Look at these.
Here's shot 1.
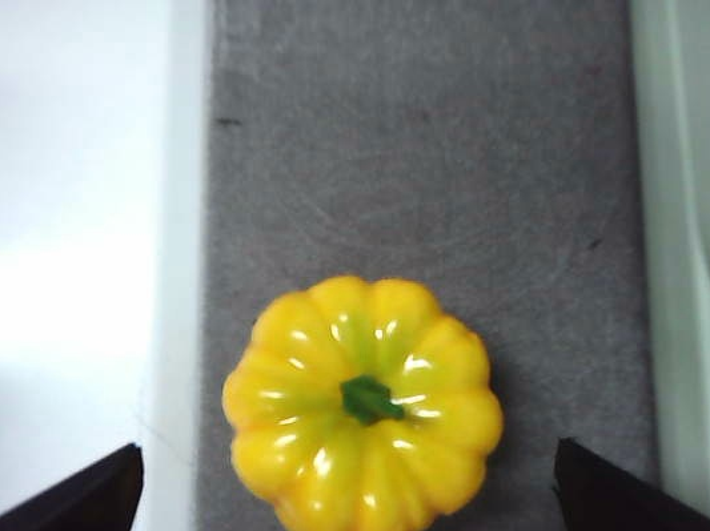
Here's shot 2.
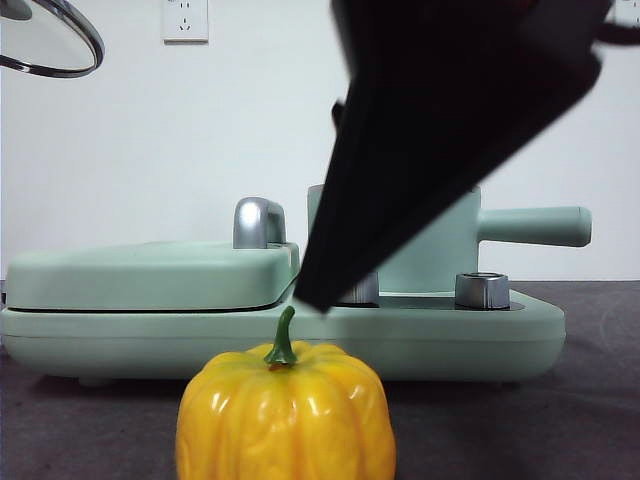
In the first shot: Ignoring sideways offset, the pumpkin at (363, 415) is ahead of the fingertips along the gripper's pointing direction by 3.5cm.
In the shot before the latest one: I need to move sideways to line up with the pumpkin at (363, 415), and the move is 0.3cm right.
